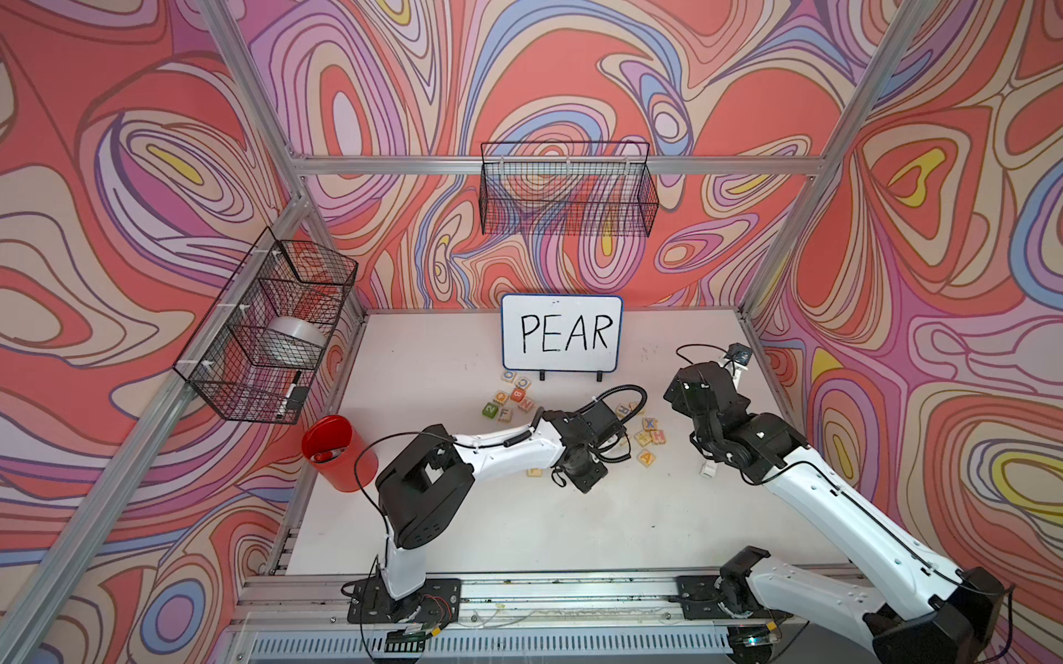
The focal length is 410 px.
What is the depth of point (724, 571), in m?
0.690
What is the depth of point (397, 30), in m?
0.746
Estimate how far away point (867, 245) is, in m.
0.814
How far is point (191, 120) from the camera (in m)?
0.664
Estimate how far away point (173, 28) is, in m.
0.629
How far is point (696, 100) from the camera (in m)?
0.839
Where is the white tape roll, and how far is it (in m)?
(289, 340), 0.712 m
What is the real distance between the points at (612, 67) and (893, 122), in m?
0.539
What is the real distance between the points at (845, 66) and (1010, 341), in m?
0.584
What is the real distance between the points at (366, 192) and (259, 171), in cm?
21.5
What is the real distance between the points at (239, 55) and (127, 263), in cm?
45.4
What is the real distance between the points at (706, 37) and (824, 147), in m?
0.370
